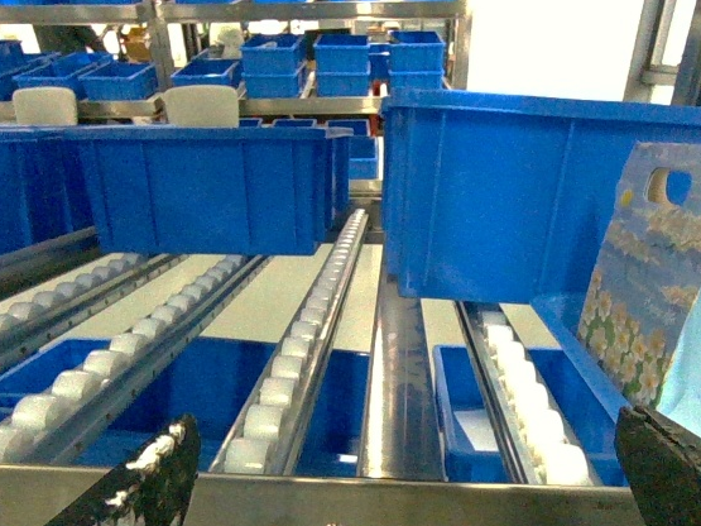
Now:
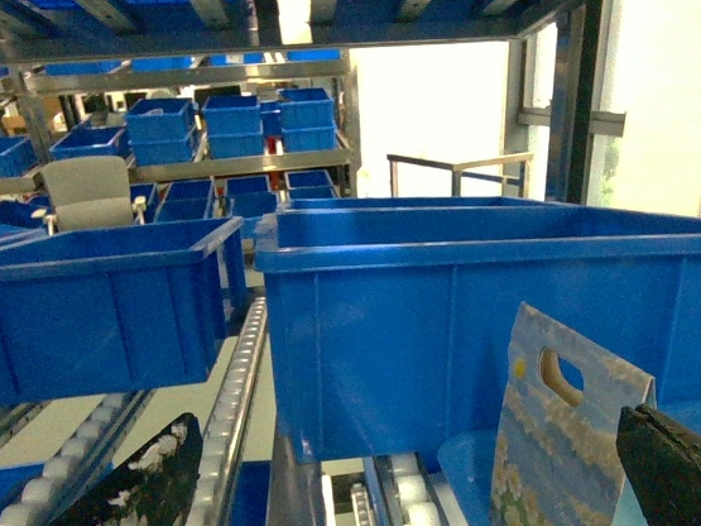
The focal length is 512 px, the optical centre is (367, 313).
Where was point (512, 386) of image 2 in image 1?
[616, 217]
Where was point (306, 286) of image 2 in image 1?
[432, 126]
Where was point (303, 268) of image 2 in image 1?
[433, 105]
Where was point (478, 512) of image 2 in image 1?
[566, 333]
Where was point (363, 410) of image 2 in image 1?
[466, 254]
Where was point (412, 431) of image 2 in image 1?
[507, 283]
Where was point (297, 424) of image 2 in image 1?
[405, 259]
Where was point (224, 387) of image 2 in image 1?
[328, 262]
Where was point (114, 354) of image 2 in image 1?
[237, 219]
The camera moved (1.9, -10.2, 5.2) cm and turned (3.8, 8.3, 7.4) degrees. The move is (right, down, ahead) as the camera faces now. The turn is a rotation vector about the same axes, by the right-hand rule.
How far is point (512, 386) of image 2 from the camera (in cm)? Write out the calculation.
In image 1: (616, 217)
Lens distortion: small
Without the rotation = (616, 217) rotated by (-3.8, -8.3, -7.4) degrees = (517, 231)
Shift in y = 231 - 386 = -155 px
Pixels from centre = 231 - 313 = -82 px
Depth = (focal length · move down - pixels from centre · move ahead) / shift = (512 · (-10.2) - (-82) · 5.2) / (-155) = (-5222.4 - (-426.4)) / (-155) = -4796 / (-155) = 30.9 cm
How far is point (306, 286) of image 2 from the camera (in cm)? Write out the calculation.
In image 1: (432, 126)
Lens distortion: small
Without the rotation = (432, 126) rotated by (-3.8, -8.3, -7.4) degrees = (335, 162)
Shift in y = 162 - 286 = -124 px
Pixels from centre = 162 - 313 = -151 px
Depth = (focal length · move down - pixels from centre · move ahead) / shift = (512 · (-10.2) - (-151) · 5.2) / (-124) = (-5222.4 - (-785.2)) / (-124) = -4437.2 / (-124) = 35.8 cm
